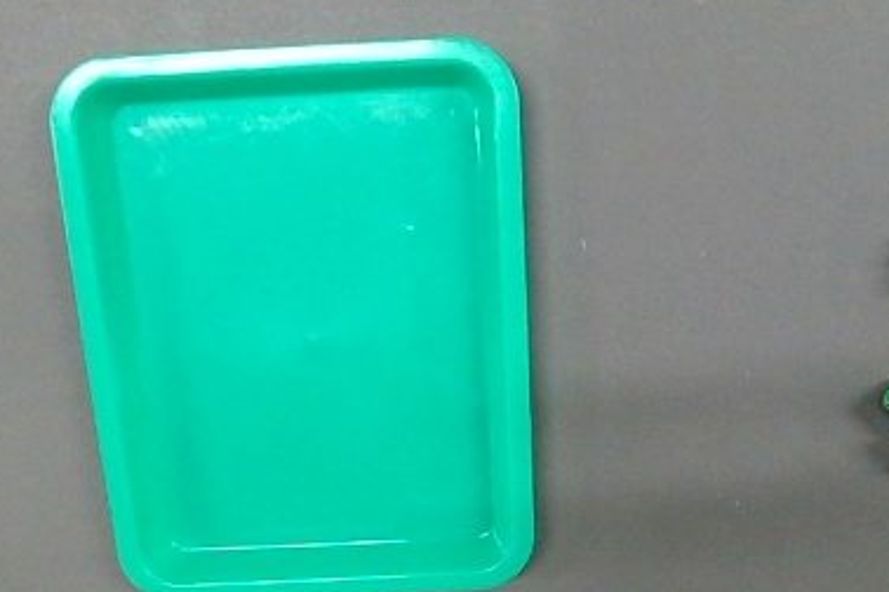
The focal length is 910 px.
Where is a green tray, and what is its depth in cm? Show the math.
Pixel: (299, 245)
Endpoints: (84, 332), (525, 311)
Span in the image = √((525 - 84)² + (332 - 311)²) = 441 px
Physical span ≈ 26.1 cm
Distance = focal length · physical span / span in the image = 910 · 26.1 / 441 = 53.9 cm
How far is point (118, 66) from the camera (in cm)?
50.4
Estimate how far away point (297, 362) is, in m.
0.57
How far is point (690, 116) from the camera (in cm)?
53.3
